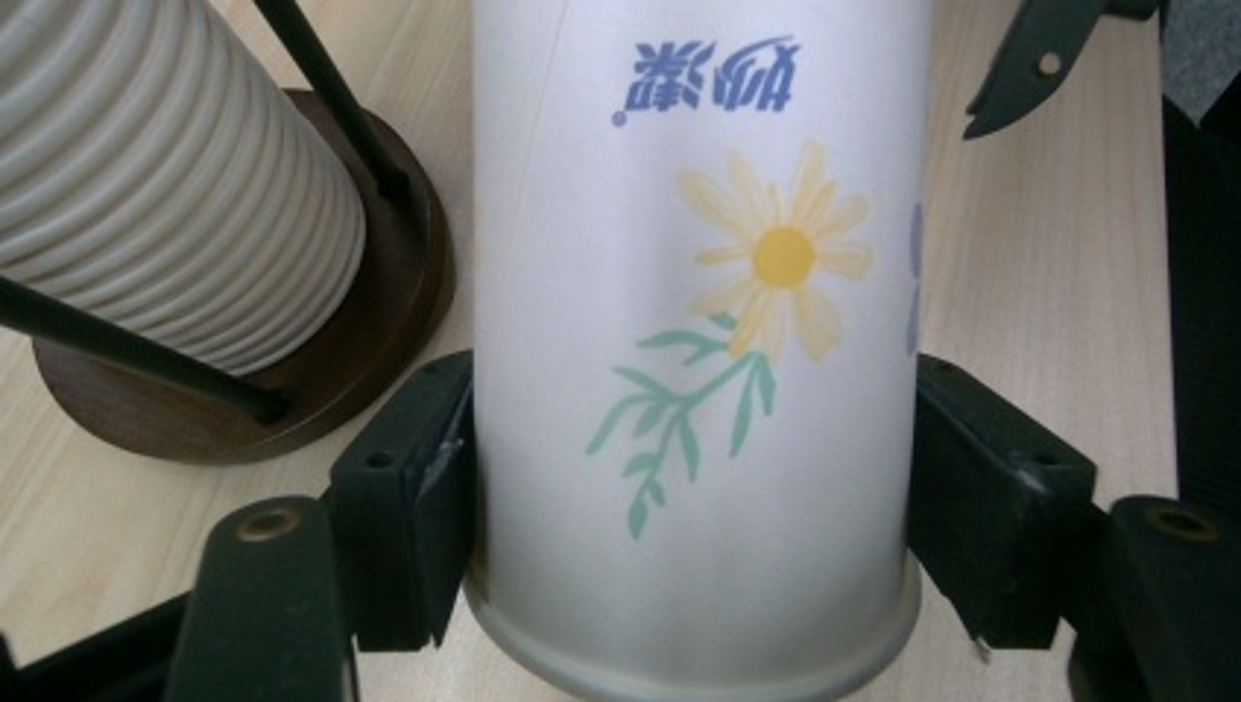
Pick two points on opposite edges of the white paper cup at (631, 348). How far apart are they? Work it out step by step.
Real span ≈ 4.4 cm
Endpoints: (477, 347), (914, 351)
Span in pixels = sqrt((914 - 477)^2 + (351 - 347)^2) = 437 px
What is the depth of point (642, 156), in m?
0.054
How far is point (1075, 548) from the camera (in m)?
0.060
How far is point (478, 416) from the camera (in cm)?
7.1
